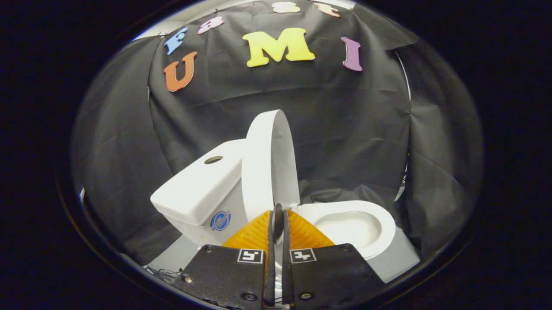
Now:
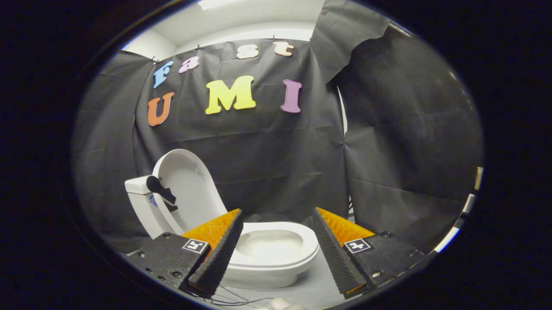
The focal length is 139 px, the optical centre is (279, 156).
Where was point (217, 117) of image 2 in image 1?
[264, 70]
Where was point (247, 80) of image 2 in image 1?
[298, 31]
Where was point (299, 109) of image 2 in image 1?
[361, 68]
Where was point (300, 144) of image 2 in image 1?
[363, 105]
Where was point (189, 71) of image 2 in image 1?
[212, 29]
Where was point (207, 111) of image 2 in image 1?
[249, 63]
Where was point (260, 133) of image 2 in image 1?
[320, 89]
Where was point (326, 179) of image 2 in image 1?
[384, 146]
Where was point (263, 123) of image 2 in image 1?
[324, 78]
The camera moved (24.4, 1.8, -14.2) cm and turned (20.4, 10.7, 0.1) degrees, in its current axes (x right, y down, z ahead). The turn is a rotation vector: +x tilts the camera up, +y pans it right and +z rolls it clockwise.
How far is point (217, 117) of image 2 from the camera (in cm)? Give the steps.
Match in image 1: (264, 70)
Lens distortion: too large to triangulate
Depth by eye ~ 94.6 cm
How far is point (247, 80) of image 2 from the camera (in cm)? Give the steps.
Match in image 1: (298, 31)
Lens distortion: too large to triangulate
Depth by eye ~ 92.1 cm
